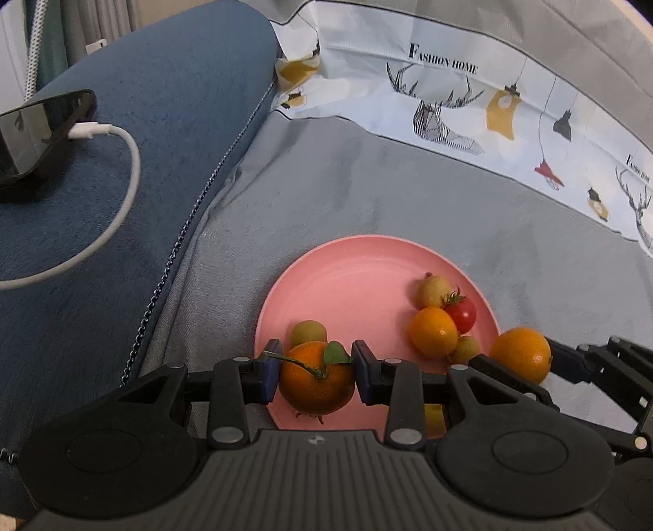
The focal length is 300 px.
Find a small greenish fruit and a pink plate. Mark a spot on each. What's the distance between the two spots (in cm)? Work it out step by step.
Small greenish fruit: pixel (308, 333), depth ≈ 20.6 cm
Pink plate: pixel (347, 277), depth ≈ 24.9 cm
Offset across the image ≈ 4.8 cm
Depth offset = 24.9 - 20.6 = 4.3 cm
Distance = √(offset across the image² + depth offset²) = √(4.8² + 4.3²) = 6.4 cm
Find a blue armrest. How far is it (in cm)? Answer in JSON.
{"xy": [163, 102], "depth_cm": 17.3}
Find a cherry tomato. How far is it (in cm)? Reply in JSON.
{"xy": [462, 312], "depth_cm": 22.5}
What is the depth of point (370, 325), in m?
0.234
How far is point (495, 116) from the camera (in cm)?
43.9
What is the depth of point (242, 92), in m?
0.286
